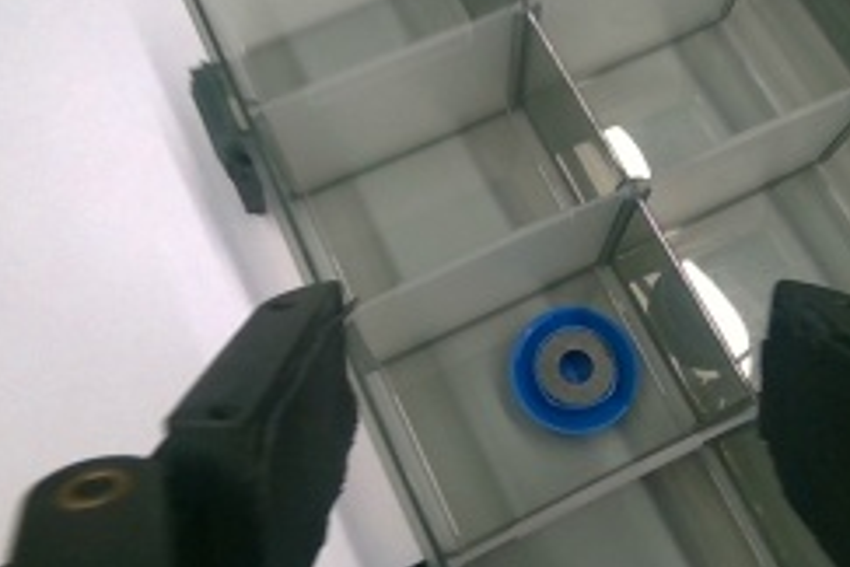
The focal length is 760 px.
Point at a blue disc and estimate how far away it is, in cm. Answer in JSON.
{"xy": [575, 400], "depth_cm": 17.3}
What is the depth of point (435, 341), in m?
0.18
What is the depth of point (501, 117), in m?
0.20
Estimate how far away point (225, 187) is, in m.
0.20
